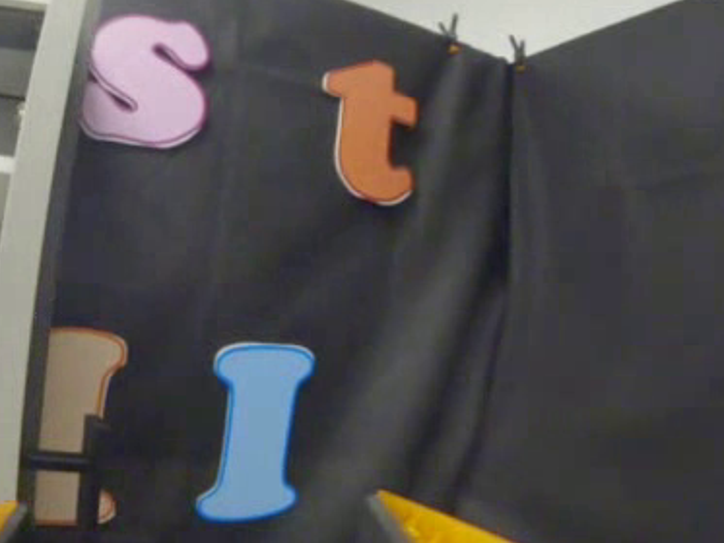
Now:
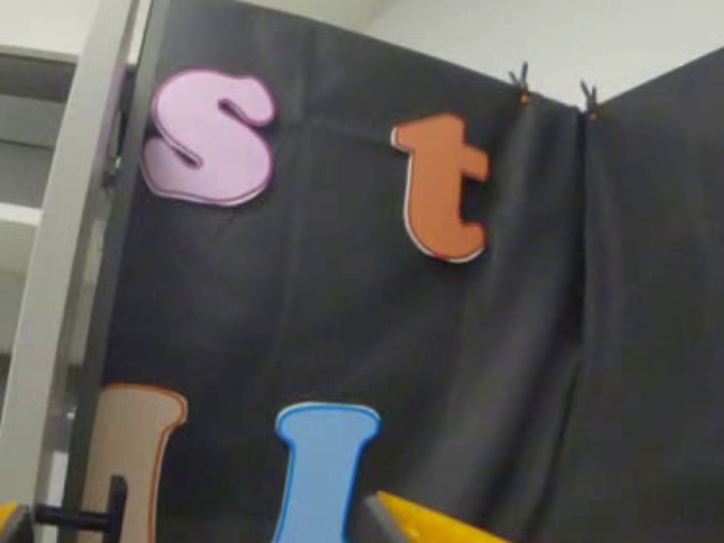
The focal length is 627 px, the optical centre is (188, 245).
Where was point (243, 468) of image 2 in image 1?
[183, 409]
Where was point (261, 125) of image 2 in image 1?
[195, 69]
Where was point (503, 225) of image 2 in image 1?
[431, 170]
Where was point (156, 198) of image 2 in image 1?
[92, 141]
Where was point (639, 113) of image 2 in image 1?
[566, 67]
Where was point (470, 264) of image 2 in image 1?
[399, 207]
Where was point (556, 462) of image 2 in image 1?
[486, 402]
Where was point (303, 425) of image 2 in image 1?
[240, 366]
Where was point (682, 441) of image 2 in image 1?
[612, 383]
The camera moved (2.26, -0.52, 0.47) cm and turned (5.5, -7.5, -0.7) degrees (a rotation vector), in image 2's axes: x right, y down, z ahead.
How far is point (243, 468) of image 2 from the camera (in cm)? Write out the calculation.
In image 1: (183, 409)
Lens distortion: too large to triangulate
Estimated depth ~ 78.6 cm
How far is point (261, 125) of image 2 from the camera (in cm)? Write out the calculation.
In image 1: (195, 69)
Lens distortion: too large to triangulate
Estimated depth ~ 90.2 cm
